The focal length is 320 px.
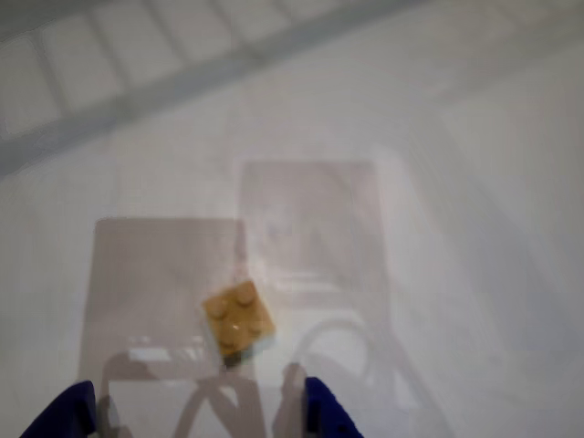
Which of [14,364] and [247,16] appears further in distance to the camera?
[247,16]

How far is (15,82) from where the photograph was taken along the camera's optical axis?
0.147m

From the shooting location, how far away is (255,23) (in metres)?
0.160

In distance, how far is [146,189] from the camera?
129 millimetres

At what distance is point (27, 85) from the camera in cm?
14.6

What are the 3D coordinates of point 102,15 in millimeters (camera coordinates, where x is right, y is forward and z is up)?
(-96, 161, 106)

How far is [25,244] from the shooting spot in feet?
0.397

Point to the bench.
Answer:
(456,273)

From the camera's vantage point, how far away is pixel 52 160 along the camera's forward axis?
0.133 metres

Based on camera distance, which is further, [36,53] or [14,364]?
[36,53]

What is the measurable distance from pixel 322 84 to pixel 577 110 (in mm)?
123

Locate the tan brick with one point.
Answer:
[238, 318]

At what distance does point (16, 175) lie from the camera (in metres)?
0.130

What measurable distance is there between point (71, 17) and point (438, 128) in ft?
0.626

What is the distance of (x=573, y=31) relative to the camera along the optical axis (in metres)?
0.167

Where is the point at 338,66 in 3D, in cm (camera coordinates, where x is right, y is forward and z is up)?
(2.3, 15.2, 7.5)

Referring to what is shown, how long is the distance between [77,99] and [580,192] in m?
0.226

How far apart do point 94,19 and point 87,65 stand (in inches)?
1.20
